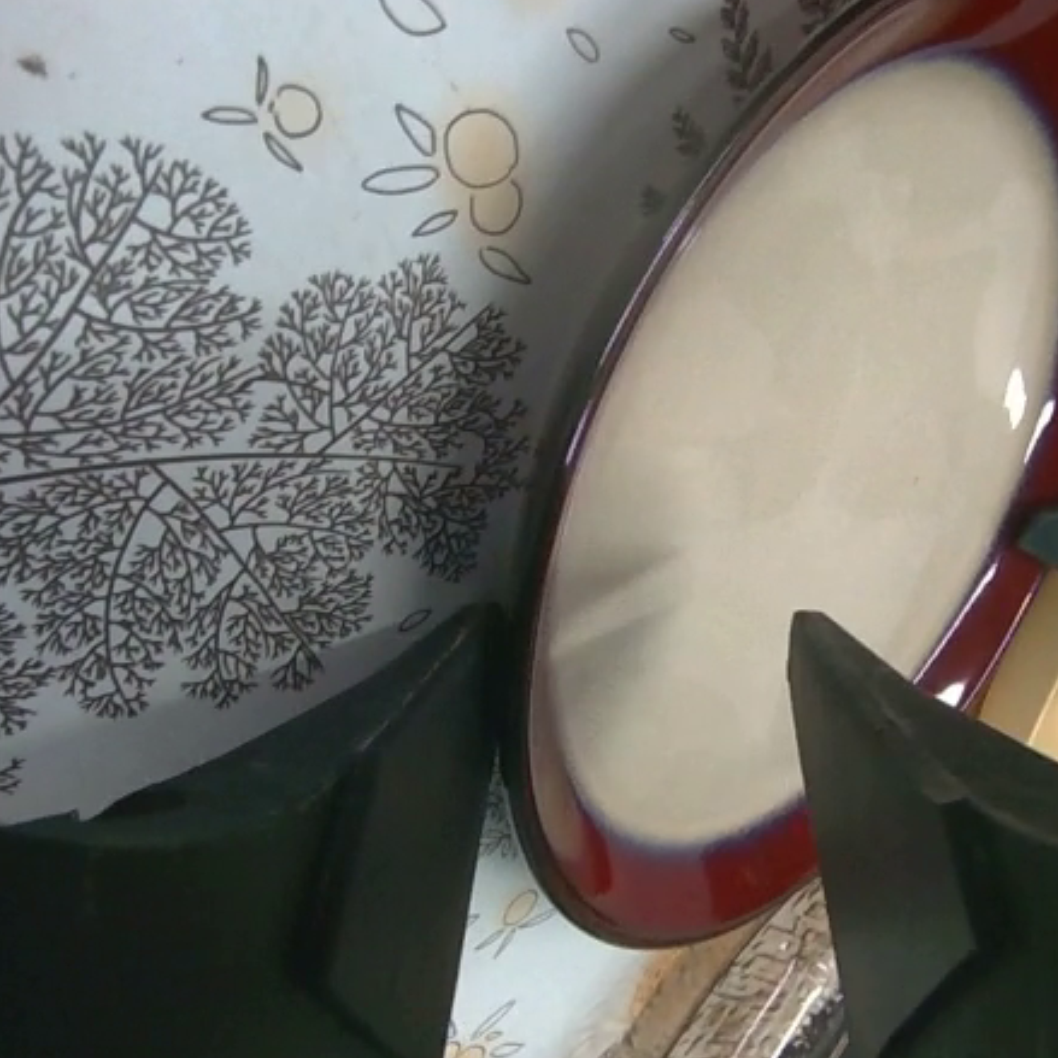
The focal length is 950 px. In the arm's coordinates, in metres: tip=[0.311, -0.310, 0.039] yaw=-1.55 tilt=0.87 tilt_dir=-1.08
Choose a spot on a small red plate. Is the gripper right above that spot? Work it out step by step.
Small red plate: pixel (1013, 6)
Spot straight below the gripper: (581, 592)
Gap right in the picture ≈ 0.083 m
Gap up in the picture ≈ 0.086 m
Picture right, in the arm's axes = (cos(yaw), sin(yaw)) = (cos(-1.55), sin(-1.55)) = (0.021, -1.000)
Picture up, in the arm's axes = (-sin(yaw), cos(yaw)) = (1.000, 0.021)
Move = gap right × picture right + gap up × picture up = 0.083 × (0.021, -1.000) + 0.086 × (1.000, 0.021) = (0.088, -0.081) m
Target = tip + move = (0.311, -0.310) + (0.088, -0.081) = (0.399, -0.391) m
Length of the move = √(0.088² + (-0.081)²) = 0.120 m
Lined up (within 0.02 m)? 0.120 ≥ 0.02, so no
